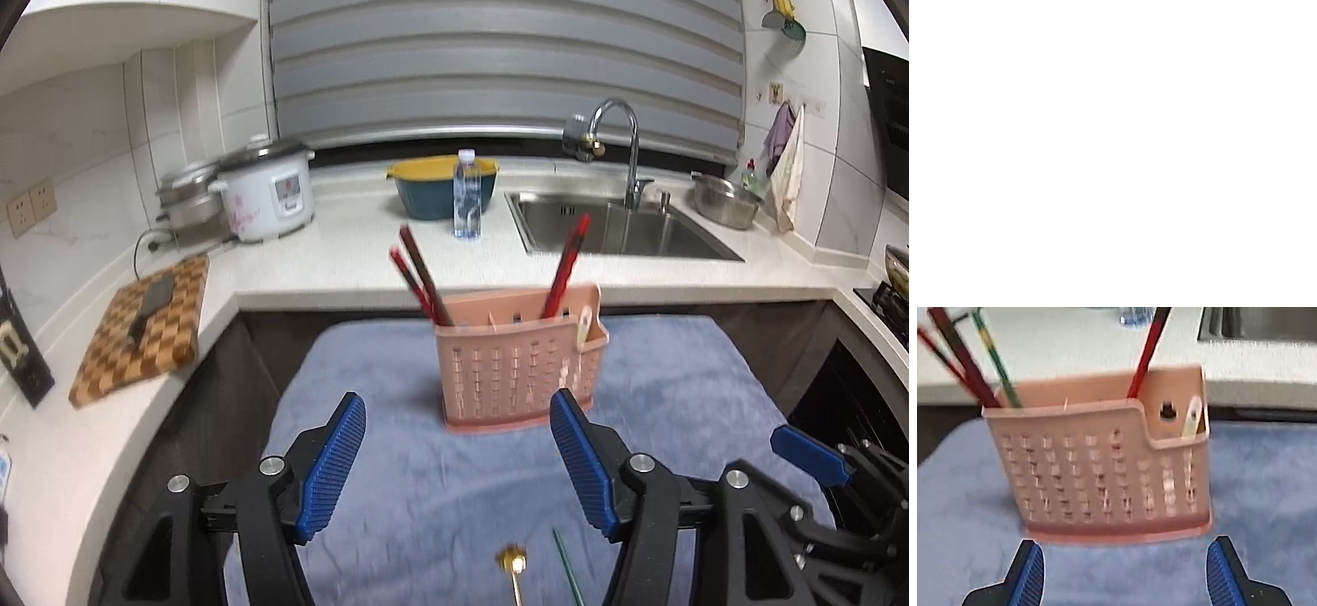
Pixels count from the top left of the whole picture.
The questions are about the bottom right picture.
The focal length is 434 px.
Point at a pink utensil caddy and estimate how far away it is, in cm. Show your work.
Location: (1109, 471)
Opposite edges: (1004, 470), (1207, 449)
Size in pixels = √((1207 − 1004)² + (470 − 449)²) = 204 px
True size ≈ 17.8 cm
Distance = focal length × true size ÷ size in pixels = 434 × 17.8 ÷ 204 = 37.9 cm
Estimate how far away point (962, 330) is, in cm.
85.1
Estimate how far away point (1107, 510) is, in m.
0.385
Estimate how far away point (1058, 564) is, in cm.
39.0
